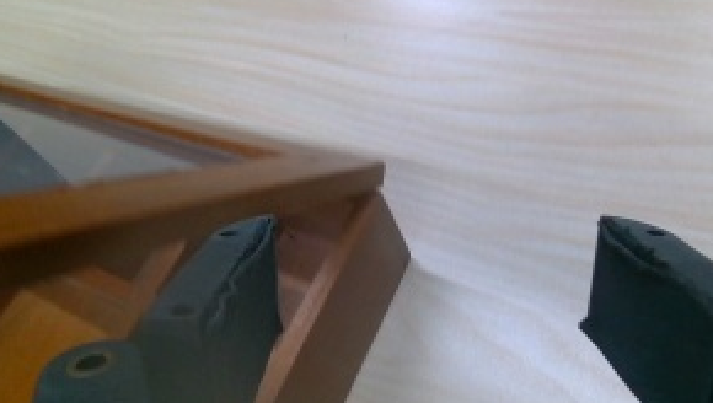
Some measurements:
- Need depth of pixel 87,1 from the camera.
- 43.8 cm.
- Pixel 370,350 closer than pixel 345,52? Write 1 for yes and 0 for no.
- 1
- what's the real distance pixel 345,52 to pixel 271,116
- Close to 5.7 cm.
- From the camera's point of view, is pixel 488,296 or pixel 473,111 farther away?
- Pixel 473,111 is further away.
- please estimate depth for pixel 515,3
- Its depth is about 29.1 cm.
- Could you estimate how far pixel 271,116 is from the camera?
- Depth: 30.1 cm.
